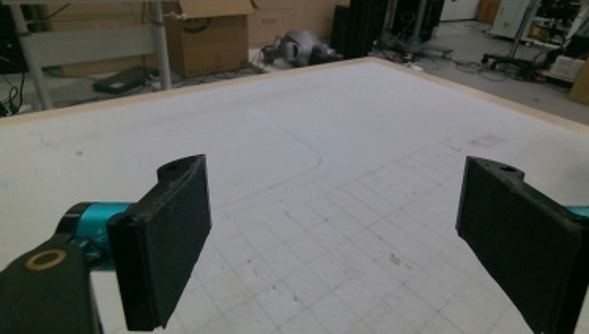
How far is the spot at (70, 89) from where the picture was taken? About 207.1 centimeters.
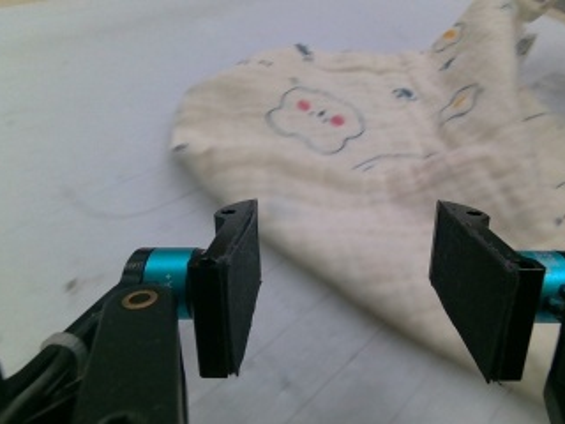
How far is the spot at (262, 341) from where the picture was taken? About 14.2 centimeters.
